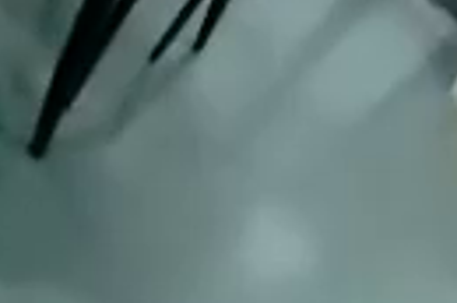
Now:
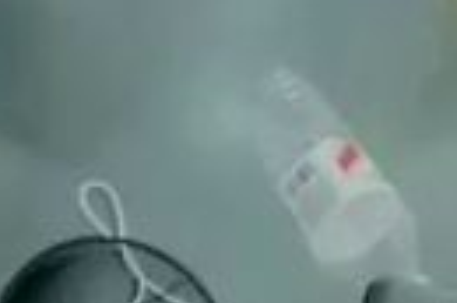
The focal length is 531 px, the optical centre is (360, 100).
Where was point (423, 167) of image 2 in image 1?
out of view
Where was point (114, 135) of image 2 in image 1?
[174, 293]
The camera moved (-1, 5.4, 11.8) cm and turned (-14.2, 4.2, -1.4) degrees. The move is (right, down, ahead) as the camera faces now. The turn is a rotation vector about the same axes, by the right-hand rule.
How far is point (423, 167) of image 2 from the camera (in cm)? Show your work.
Match in image 1: out of view, so can't triangulate
Estimated depth ≈ 153.5 cm
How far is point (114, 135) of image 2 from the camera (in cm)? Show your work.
Match in image 1: (174, 293)
Lens distortion: too large to triangulate
Estimated depth ≈ 83.4 cm
